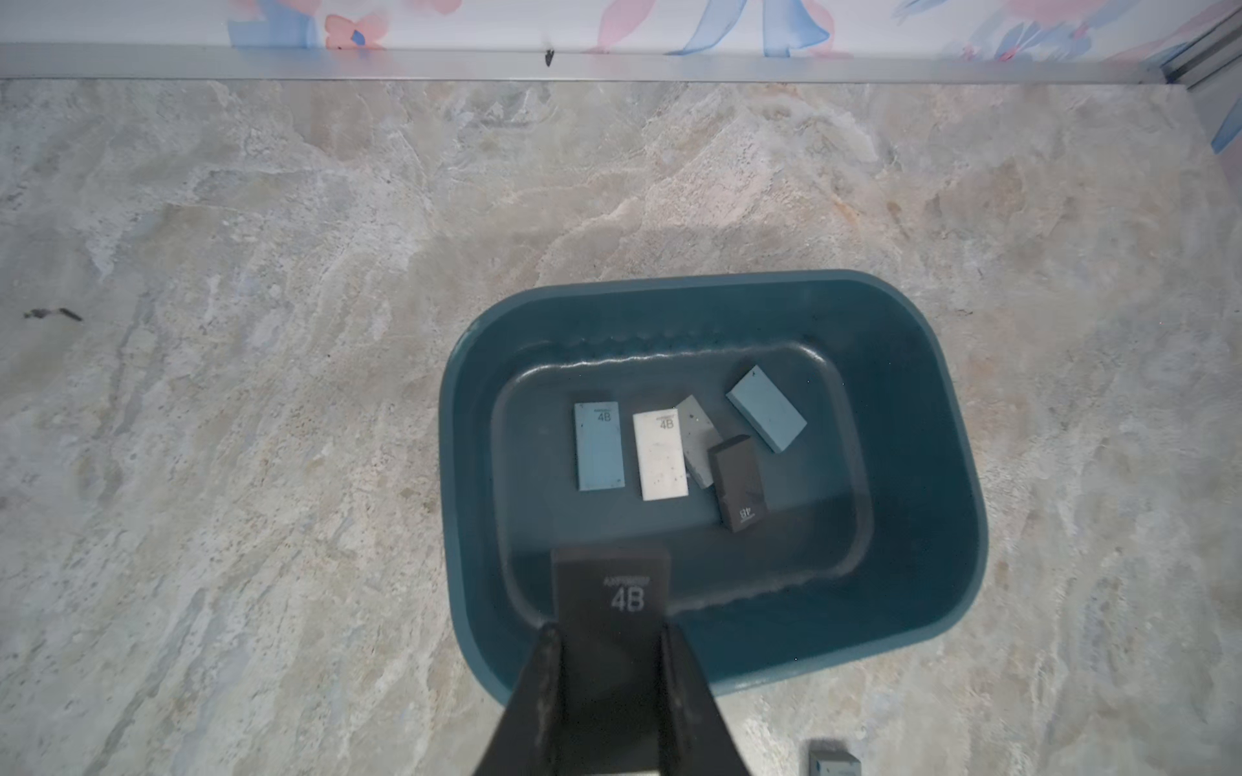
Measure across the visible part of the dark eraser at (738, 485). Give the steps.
True size ~ 4.7 cm
Edges: (729, 439), (746, 527)
Size in pixels = sqrt((746 - 729)**2 + (527 - 439)**2) = 90 px
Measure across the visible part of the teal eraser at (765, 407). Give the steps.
True size ~ 4.5 cm
Edges: (740, 379), (793, 439)
Size in pixels = sqrt((793 - 740)**2 + (439 - 379)**2) = 80 px
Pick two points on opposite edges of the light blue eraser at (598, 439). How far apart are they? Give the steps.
True size ~ 4.4 cm
Edges: (596, 402), (601, 489)
Size in pixels = sqrt((601 - 596)**2 + (489 - 402)**2) = 87 px
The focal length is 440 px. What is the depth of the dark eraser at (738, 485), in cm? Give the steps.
Distance = focal length * true size / size in pixels = 440 * 4.7 / 90 = 23.0 cm
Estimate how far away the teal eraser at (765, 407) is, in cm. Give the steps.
Distance = focal length * true size / size in pixels = 440 * 4.5 / 80 = 24.8 cm
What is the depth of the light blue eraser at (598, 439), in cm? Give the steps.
Distance = focal length * true size / size in pixels = 440 * 4.4 / 87 = 22.3 cm
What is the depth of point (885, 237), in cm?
31.4
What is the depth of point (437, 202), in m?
0.258
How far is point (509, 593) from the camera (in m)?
0.216
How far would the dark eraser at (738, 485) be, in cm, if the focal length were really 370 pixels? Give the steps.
Distance = focal length * true size / size in pixels = 370 * 4.7 / 90 = 19.3 cm
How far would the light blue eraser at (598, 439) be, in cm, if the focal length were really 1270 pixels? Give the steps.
Distance = focal length * true size / size in pixels = 1270 * 4.4 / 87 = 64.2 cm
